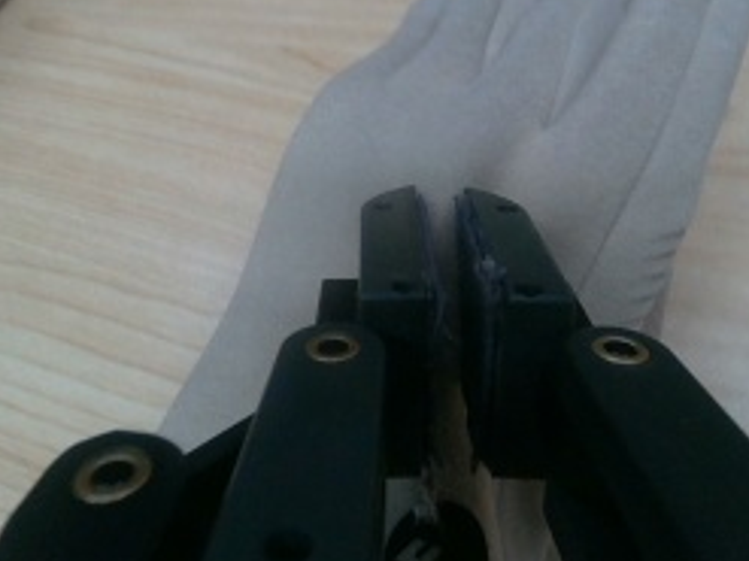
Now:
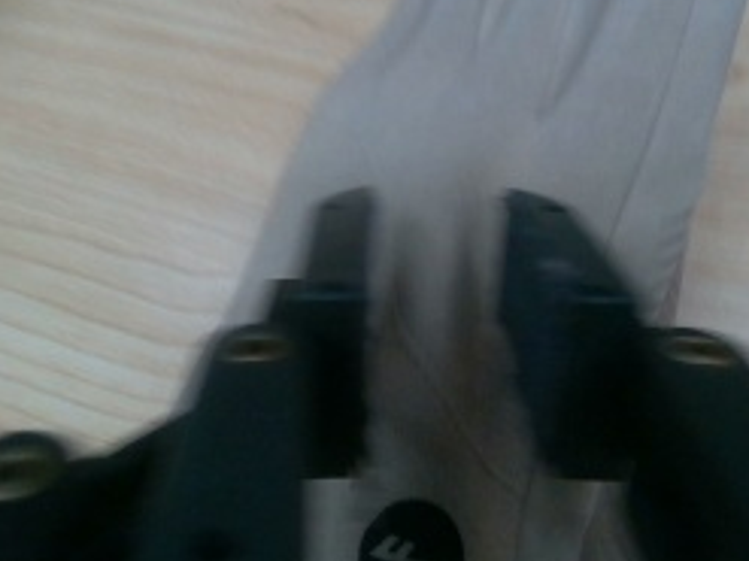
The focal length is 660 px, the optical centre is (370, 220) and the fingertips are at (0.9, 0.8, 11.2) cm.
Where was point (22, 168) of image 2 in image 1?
[44, 211]
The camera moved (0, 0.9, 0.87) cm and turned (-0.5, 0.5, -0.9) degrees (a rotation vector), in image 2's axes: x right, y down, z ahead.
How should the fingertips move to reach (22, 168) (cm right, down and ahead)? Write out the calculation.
In image 1: (44, 211)
Lens distortion: small
Without the rotation = (44, 211) rotated by (0.5, -0.5, 0.9) degrees = (37, 200)
Disparity in y = 200 − 168 = 32 px
Pixels from centre = 200 − 220 = -20 px
Depth = (focal length × move down − pixels from centre × move ahead) ÷ disparity = (660 × 0.9 − (-20) × 0.87) ÷ 32 = (594 − (-17.4)) ÷ 32 = 611.4 ÷ 32 = 19.1 cm
Right of the camera = (x − centre x) × depth ÷ focal length = (22 − 370) × 19.1 ÷ 660 = -10.1 cm
Down from the camera = (y − centre y) × depth ÷ focal length = (168 − 220) × 19.1 ÷ 660 = -1.5 cm
Offset = (right, down, depth) − fingertips = (-10.1, -1.5, 19.1) − (0.9, 0.8, 11.2) = (-11.0, -2.3, 7.9) cm
Between the fingers? no
